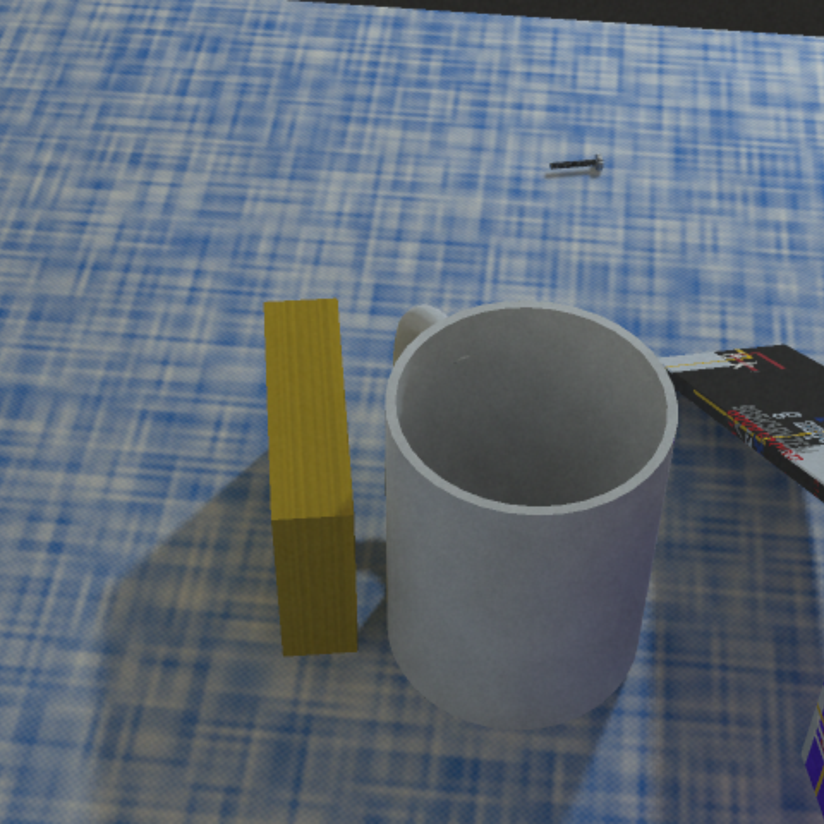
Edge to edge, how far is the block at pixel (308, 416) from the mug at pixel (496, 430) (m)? about 0.010 m
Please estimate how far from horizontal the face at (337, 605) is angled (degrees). about 90°
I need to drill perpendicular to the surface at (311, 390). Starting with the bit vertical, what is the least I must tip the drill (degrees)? about 0°
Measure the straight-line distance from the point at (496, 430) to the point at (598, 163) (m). about 0.205 m
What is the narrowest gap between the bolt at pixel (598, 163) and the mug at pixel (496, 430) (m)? about 0.177 m
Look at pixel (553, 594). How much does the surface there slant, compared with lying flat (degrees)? about 90°
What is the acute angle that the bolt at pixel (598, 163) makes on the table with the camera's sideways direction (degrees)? about 8°
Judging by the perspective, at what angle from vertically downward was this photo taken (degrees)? about 43°
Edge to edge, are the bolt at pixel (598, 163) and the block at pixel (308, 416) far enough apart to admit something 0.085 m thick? yes
